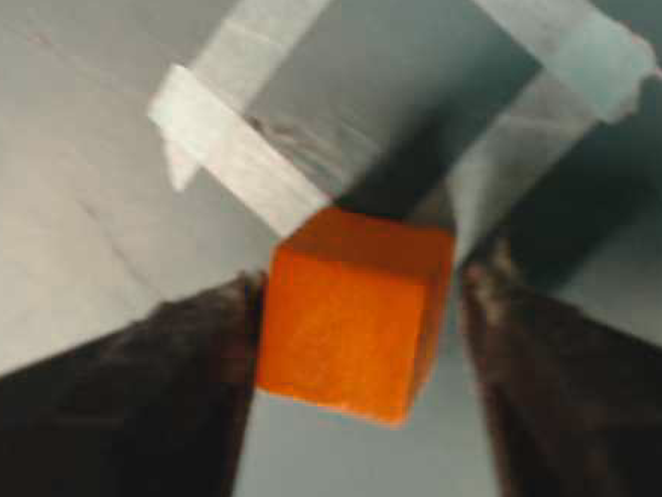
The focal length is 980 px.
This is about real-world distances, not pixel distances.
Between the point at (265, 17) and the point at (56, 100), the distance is 0.043 metres.
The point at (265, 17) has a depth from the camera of 0.159 metres.
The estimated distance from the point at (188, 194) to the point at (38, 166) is 0.030 metres.
